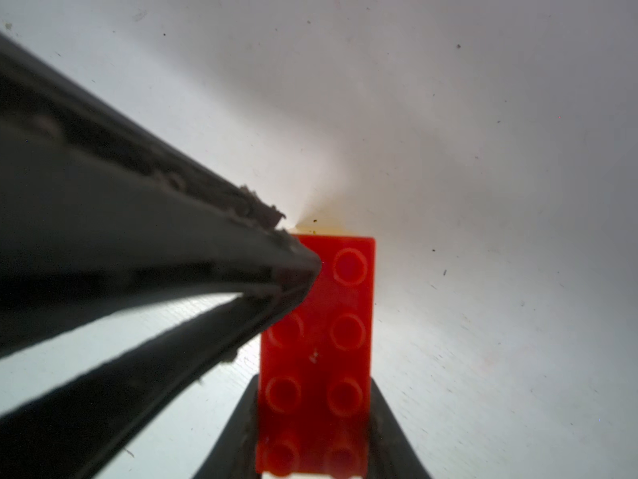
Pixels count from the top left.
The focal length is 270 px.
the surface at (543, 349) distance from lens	17.9 centimetres
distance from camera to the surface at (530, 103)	16.4 centimetres
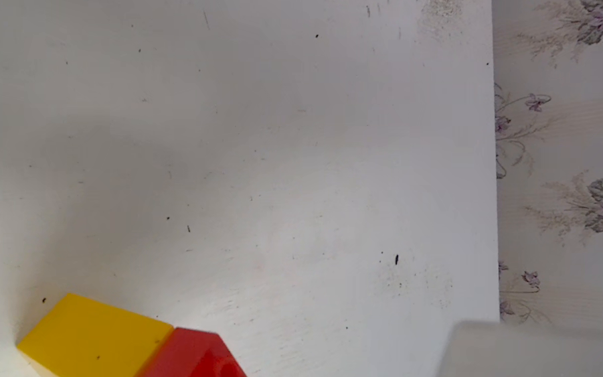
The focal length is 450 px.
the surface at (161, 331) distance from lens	13.8 centimetres
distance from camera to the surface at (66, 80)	18.8 centimetres
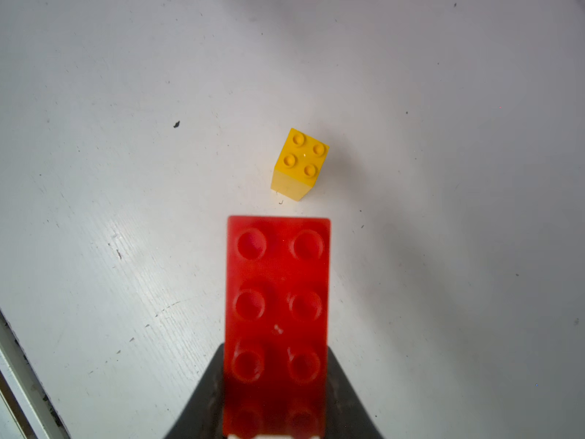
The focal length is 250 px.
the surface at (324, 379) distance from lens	7.7 centimetres
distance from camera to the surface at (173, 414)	22.6 centimetres
